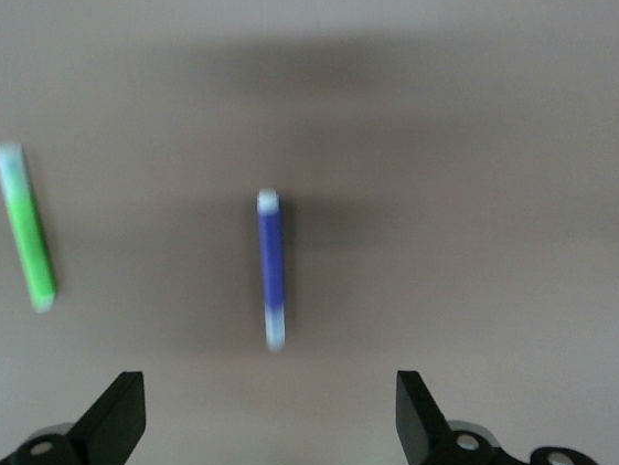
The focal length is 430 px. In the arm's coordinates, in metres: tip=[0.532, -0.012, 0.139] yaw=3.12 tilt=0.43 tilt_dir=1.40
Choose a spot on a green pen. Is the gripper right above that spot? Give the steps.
Green pen: pixel (11, 169)
Where the gripper would land: (296, 198)
Error right in the picture ≈ -0.199 m
Error up in the picture ≈ 0.024 m
Picture right, in the arm's axes = (cos(yaw), sin(yaw)) = (cos(3.12), sin(3.12)) = (-1.000, 0.022)
Picture up, in the arm's axes = (-sin(yaw), cos(yaw)) = (-0.022, -1.000)
Move = error right × picture right + error up × picture up = -0.199 × (-1.000, 0.022) + 0.024 × (-0.022, -1.000) = (0.198, -0.028) m
New position = tip + move = (0.532, -0.012) + (0.198, -0.028) = (0.730, -0.040) m
Length of the move = √(0.198² + (-0.028)²) = 0.200 m
Lined up (within 0.02 m)? 0.200 ≥ 0.02, so no
